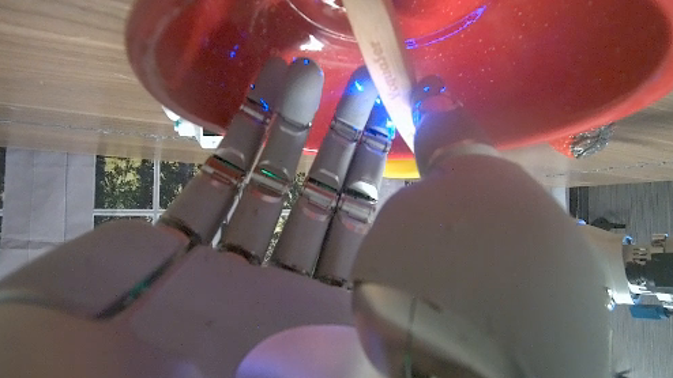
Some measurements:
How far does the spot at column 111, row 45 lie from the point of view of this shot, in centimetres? It's 19 cm away.
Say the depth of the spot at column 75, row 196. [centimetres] Looks like 60 cm.
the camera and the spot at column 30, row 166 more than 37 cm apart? Yes.
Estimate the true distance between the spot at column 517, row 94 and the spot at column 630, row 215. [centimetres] About 194 cm.
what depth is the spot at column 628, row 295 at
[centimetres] It's roughly 27 cm from the lens.
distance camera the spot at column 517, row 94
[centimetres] It's about 14 cm away.
